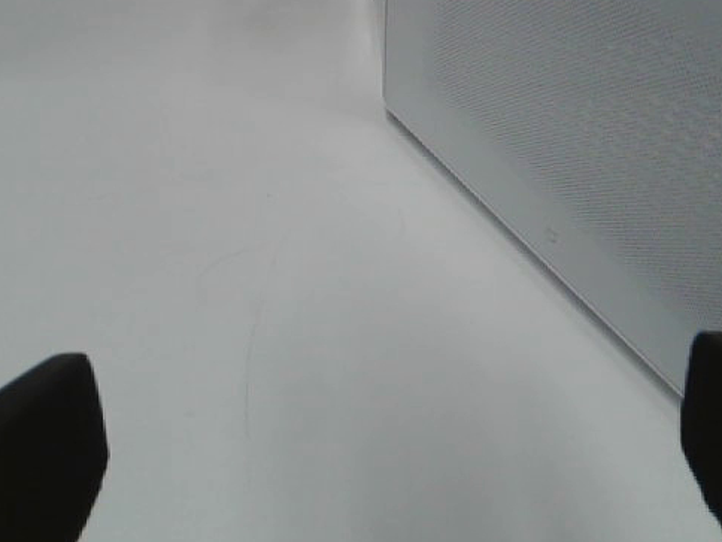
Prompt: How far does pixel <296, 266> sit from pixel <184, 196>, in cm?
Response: about 10.0 centimeters

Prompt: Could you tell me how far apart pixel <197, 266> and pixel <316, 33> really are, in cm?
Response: about 26.0 centimeters

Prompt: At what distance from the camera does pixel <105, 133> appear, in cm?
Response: about 54.2 centimeters

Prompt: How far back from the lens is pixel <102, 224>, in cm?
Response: about 48.7 centimeters

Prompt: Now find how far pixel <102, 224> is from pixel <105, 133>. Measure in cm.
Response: about 9.1 centimeters

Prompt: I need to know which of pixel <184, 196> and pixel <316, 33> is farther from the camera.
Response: pixel <316, 33>

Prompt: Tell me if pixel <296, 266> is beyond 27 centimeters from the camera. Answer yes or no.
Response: yes

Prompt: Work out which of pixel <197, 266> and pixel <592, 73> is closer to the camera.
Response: pixel <592, 73>

